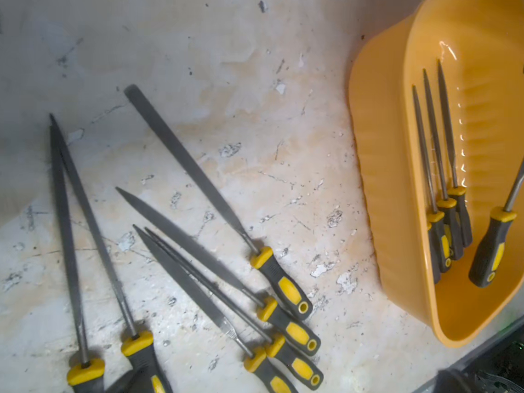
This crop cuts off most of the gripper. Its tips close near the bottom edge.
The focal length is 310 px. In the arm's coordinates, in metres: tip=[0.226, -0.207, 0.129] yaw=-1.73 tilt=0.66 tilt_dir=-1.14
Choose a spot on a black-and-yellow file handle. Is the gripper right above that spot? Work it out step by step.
Black-and-yellow file handle: at (136, 349)
Where the gripper would land: (199, 275)
Offset right in the image ~ -0.038 m
Offset up in the image ~ -0.031 m
Image right, in the arm's axes = (cos(yaw), sin(yaw)) = (cos(-1.73), sin(-1.73)) = (-0.159, -0.987)
Image up, in the arm's axes = (-sin(yaw), cos(yaw)) = (0.987, -0.159)
Move = offset right * image right + offset up * image up = -0.038 * (-0.159, -0.987) + (-0.031) * (0.987, -0.159) = (-0.025, 0.042) m
New position = tip + move = (0.226, -0.207) + (-0.025, 0.042) = (0.201, -0.165) m
Distance to move = sqrt((-0.025)**2 + 0.042**2) = 0.049 m
Lined up (within 0.02 m)? 0.049 >= 0.02, so no
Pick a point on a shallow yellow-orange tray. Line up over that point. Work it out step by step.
Shallow yellow-orange tray: at (470, 27)
Where the gripper would land: (199, 275)
Offset right in the image ~ 0.226 m
Offset up in the image ~ 0.174 m
Image right, in the arm's axes = (cos(yaw), sin(yaw)) = (cos(-1.73), sin(-1.73)) = (-0.159, -0.987)
Image up, in the arm's axes = (-sin(yaw), cos(yaw)) = (0.987, -0.159)
Move = offset right * image right + offset up * image up = 0.226 * (-0.159, -0.987) + 0.174 * (0.987, -0.159) = (0.136, -0.251) m
New position = tip + move = (0.226, -0.207) + (0.136, -0.251) = (0.362, -0.458) m
Distance to move = sqrt(0.136**2 + (-0.251)**2) = 0.285 m
Lined up already (within 0.02 m)? 0.285 >= 0.02, so no
